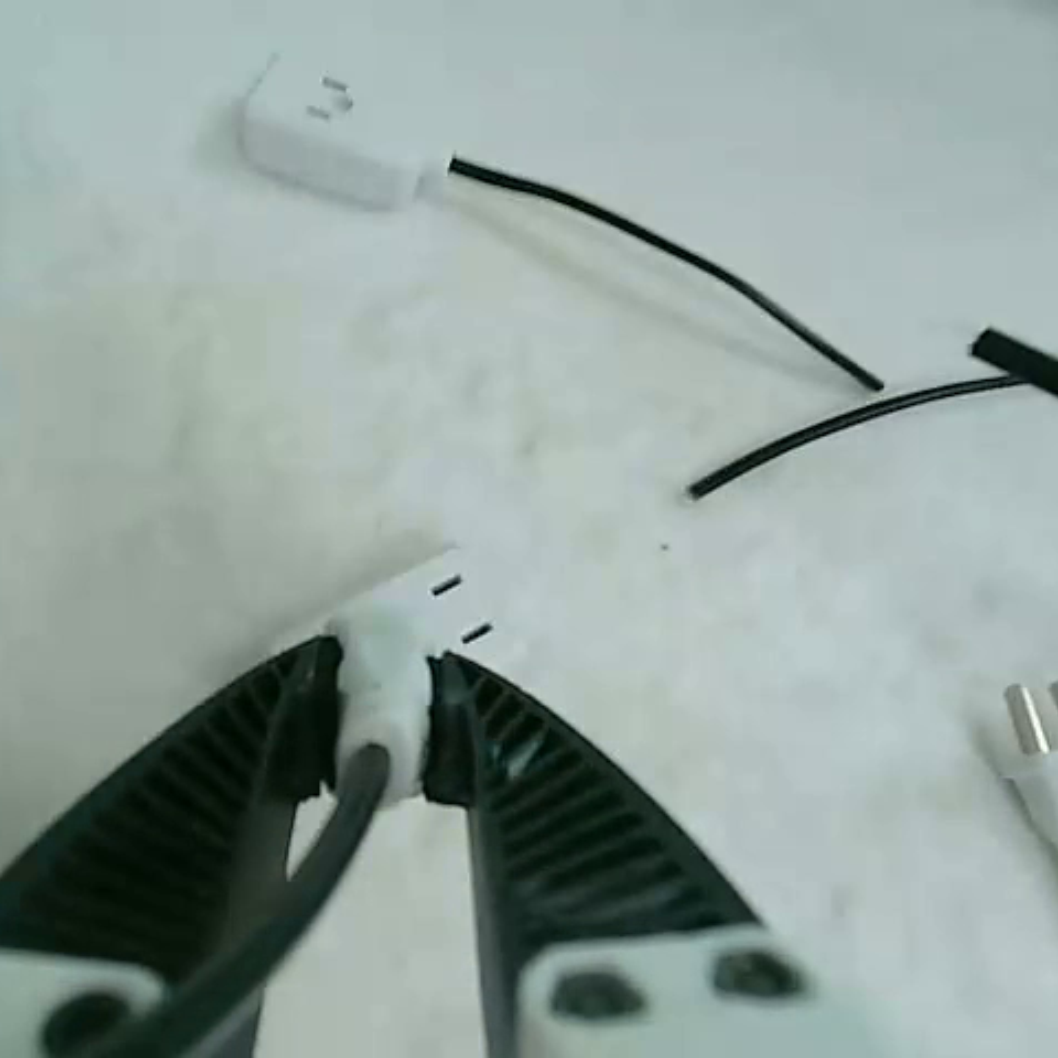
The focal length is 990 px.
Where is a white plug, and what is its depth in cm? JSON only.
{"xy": [316, 126], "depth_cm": 25.5}
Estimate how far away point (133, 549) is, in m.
0.221
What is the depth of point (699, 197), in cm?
28.1
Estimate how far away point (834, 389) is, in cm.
25.8
